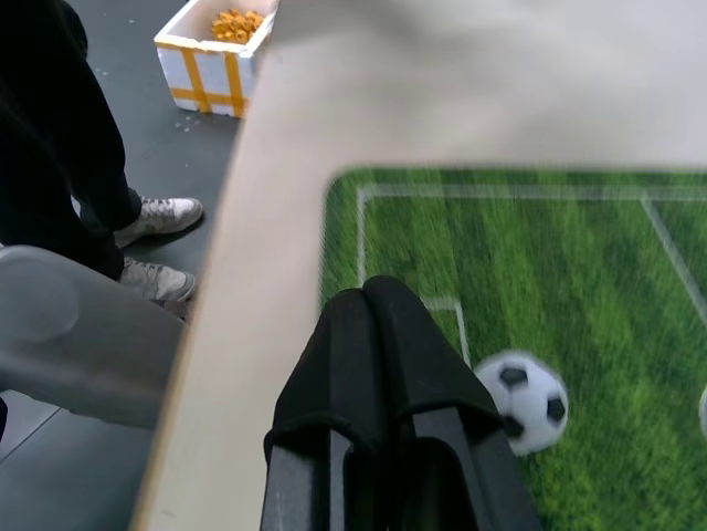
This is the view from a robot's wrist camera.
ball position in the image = column 528, row 401
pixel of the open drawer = no open drawer in this image
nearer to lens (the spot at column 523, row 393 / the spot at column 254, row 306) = the spot at column 523, row 393
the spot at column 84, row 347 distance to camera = 346 mm
